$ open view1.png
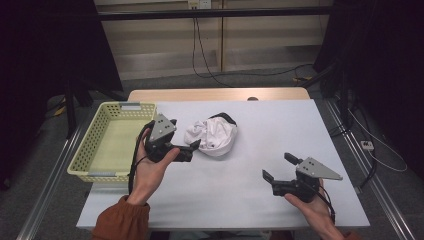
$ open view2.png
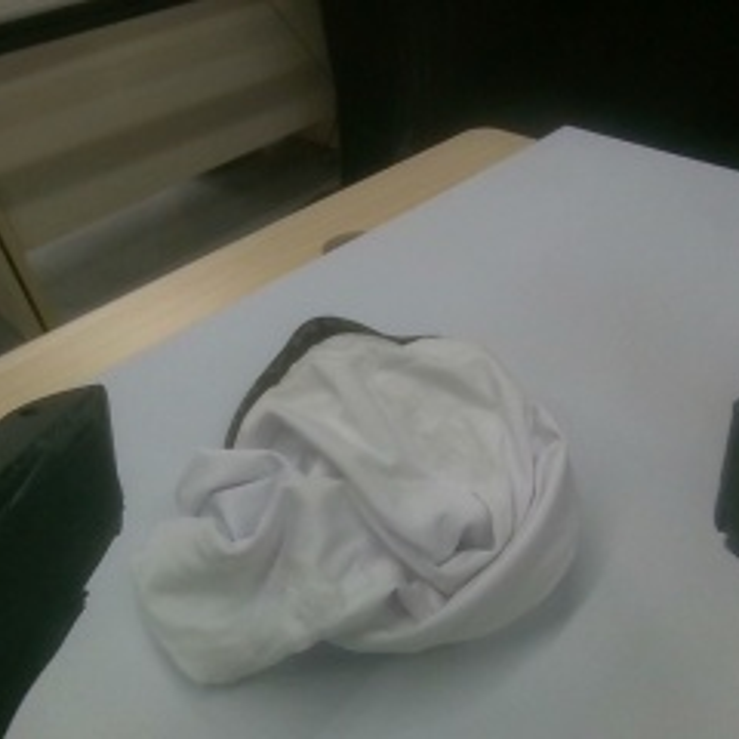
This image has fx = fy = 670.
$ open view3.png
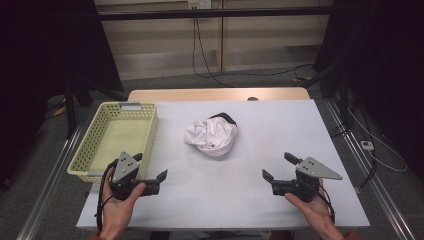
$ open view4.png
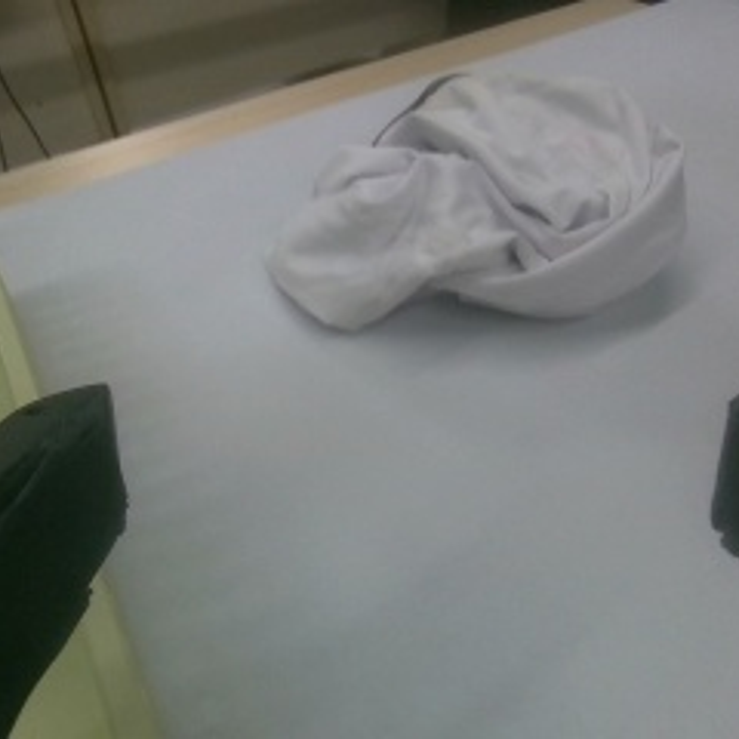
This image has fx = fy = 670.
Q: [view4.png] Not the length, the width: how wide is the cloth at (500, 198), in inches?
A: 6.3 in.
